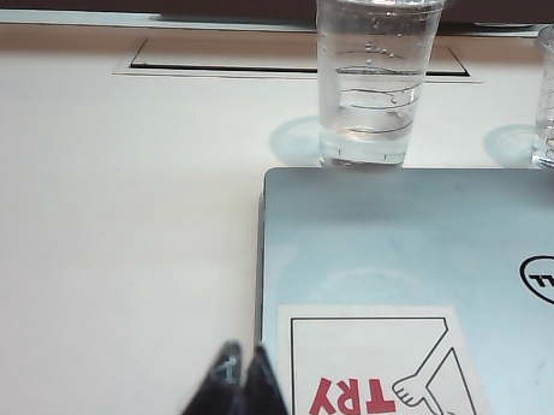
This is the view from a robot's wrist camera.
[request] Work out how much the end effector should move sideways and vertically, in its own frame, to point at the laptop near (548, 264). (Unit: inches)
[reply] 5.9in right, 5.2in down
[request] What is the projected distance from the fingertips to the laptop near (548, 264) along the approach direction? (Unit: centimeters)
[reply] Roughly 17.9cm
